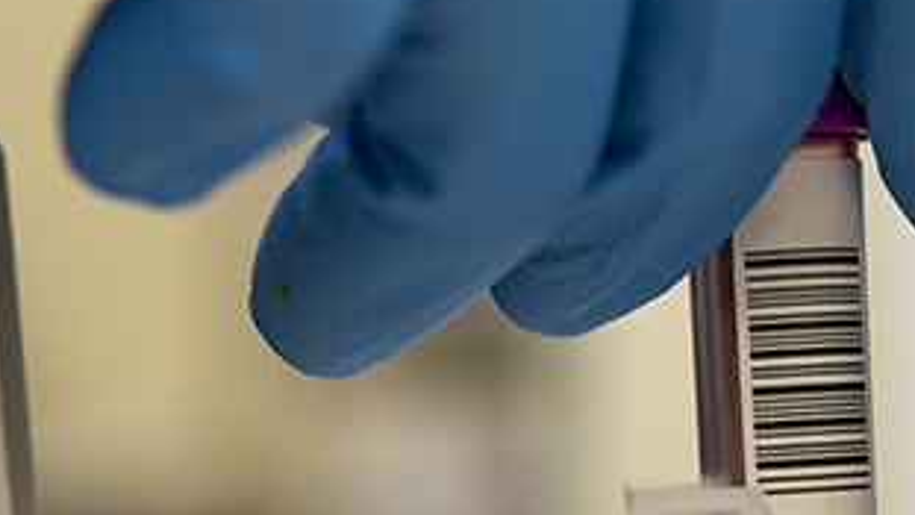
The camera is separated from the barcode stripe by 15 cm.
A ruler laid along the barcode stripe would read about 2 cm.
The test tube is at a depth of 15 cm.
